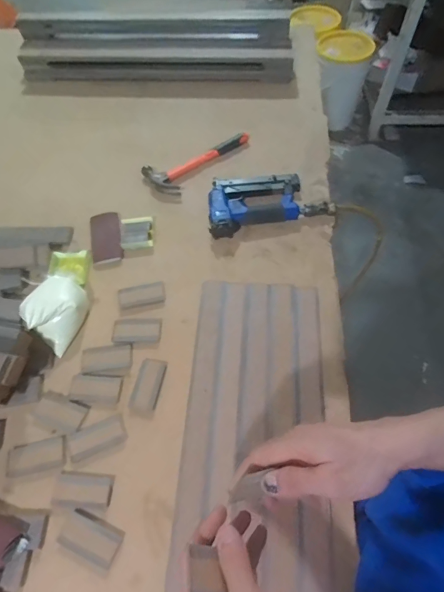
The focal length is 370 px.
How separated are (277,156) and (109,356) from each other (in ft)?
1.911

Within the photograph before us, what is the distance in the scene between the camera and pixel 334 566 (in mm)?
434

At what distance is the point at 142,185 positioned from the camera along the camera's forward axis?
2.679 feet

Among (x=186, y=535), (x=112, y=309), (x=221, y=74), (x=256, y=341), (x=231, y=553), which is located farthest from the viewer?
(x=221, y=74)

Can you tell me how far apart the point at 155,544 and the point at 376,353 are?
1345mm

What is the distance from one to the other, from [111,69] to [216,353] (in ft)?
2.959

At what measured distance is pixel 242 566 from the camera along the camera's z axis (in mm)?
279

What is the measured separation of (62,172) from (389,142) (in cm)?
203.7

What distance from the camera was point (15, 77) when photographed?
3.361 ft

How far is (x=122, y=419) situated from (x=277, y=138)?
69.7 centimetres

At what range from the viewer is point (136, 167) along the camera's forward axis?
838mm

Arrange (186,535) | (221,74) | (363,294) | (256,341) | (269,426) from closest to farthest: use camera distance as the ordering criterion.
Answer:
(186,535) → (269,426) → (256,341) → (221,74) → (363,294)

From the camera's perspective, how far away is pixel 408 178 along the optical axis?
6.874 feet

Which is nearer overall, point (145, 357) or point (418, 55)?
point (145, 357)

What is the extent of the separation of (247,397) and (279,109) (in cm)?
69.9

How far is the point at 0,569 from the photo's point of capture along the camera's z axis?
43.8 centimetres

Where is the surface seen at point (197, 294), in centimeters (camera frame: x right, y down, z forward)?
(-4.3, -0.1, 65.9)

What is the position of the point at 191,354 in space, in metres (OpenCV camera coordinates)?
(-0.050, 0.097, 0.606)

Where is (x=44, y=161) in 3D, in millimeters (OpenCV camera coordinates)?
(-410, -308, 877)

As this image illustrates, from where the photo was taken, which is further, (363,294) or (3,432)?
(363,294)

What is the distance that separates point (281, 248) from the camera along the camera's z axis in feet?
2.322

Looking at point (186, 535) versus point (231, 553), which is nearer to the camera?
point (231, 553)

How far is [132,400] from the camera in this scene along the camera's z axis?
56.8 centimetres
